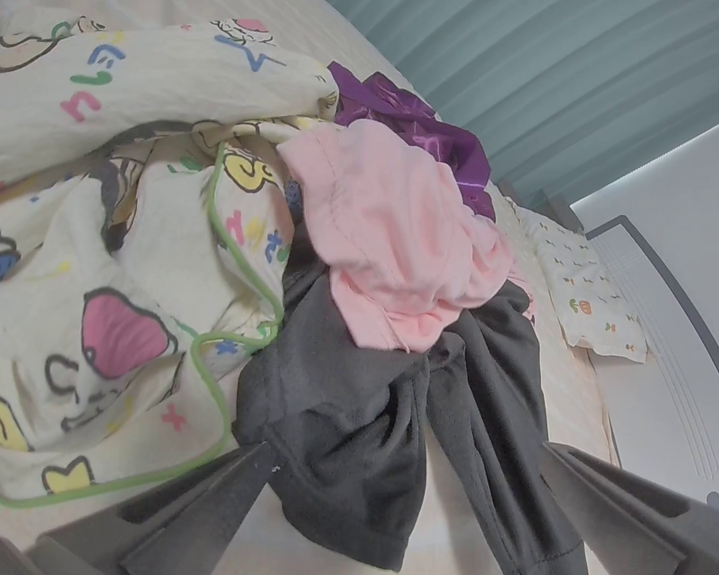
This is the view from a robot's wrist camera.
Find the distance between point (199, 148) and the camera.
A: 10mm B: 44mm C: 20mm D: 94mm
D
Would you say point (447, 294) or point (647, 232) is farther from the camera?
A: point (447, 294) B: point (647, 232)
B
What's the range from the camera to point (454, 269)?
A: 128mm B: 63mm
A
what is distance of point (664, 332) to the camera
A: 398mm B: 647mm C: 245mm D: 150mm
B
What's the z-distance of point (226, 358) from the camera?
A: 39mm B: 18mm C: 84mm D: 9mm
C
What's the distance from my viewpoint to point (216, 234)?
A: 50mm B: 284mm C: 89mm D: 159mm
C
